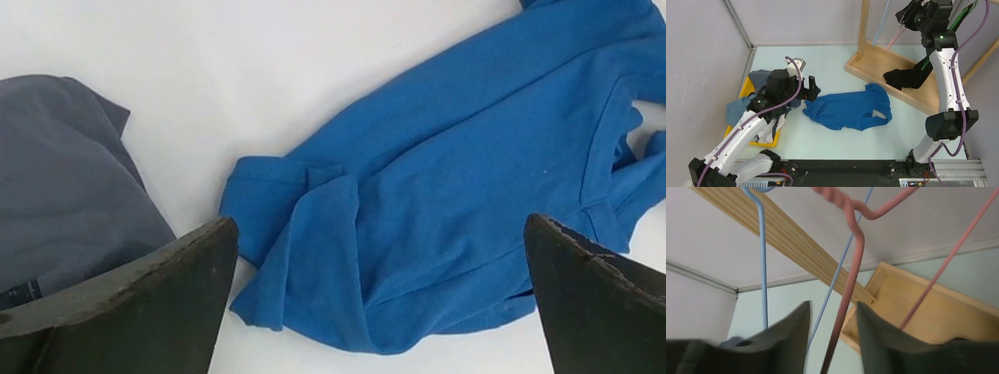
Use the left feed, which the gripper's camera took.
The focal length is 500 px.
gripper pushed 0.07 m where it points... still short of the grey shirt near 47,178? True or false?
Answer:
true
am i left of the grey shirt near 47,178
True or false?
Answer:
false
